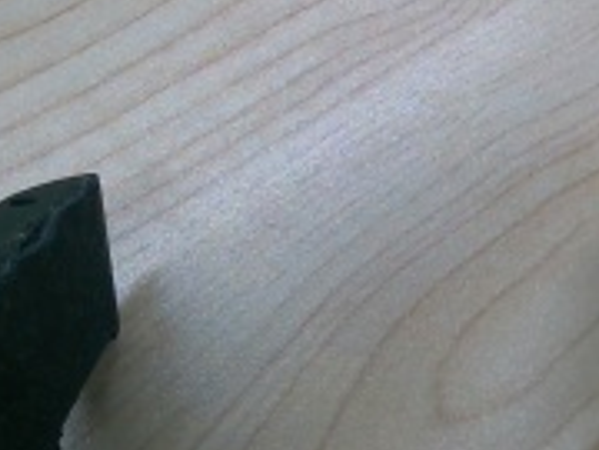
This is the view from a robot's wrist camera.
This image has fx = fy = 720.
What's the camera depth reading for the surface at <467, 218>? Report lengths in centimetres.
10.7

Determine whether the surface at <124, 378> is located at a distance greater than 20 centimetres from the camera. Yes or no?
no

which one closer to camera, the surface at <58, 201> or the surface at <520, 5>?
surface at <58, 201>

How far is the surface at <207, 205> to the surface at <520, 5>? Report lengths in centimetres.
6.4

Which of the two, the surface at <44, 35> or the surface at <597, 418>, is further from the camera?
surface at <44, 35>

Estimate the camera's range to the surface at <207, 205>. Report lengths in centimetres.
11.0

